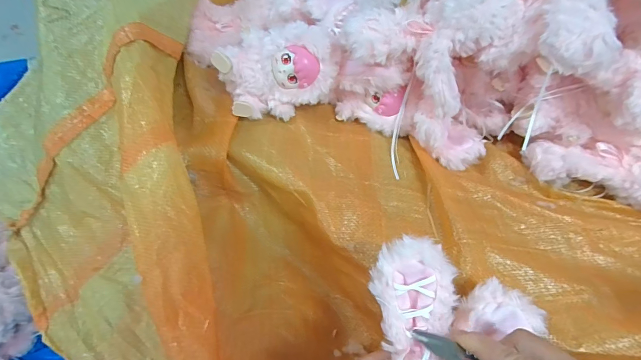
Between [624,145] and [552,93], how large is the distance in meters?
0.092

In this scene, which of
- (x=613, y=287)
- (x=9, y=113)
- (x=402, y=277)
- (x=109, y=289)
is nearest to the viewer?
(x=402, y=277)

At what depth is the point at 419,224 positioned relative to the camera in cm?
36.7

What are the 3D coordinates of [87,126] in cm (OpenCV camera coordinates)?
(-26.0, -5.9, 38.7)

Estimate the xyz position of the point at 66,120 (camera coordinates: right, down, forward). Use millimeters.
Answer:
(-275, -65, 376)

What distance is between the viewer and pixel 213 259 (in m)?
0.390

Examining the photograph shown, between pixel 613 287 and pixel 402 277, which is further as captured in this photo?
pixel 613 287

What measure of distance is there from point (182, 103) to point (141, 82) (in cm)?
12.9

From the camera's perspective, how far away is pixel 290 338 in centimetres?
37.5

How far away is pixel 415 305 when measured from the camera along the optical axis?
25.9 centimetres

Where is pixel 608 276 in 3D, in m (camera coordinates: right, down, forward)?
(0.275, 0.092, 0.331)

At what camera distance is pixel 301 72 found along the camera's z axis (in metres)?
0.415

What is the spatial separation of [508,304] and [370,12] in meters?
0.312

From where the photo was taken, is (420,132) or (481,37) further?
(420,132)

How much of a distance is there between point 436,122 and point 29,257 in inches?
20.05

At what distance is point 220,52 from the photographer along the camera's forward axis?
1.356ft

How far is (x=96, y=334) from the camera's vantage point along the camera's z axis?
0.379m

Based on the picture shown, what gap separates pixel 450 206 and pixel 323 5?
0.994 feet

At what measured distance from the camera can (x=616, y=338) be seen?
0.949ft

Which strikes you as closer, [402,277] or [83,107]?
[402,277]

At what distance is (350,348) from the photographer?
393 millimetres

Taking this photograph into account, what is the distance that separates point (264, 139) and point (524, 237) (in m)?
0.309

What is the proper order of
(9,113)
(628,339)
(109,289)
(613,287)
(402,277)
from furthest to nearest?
(9,113) > (109,289) > (613,287) > (628,339) > (402,277)
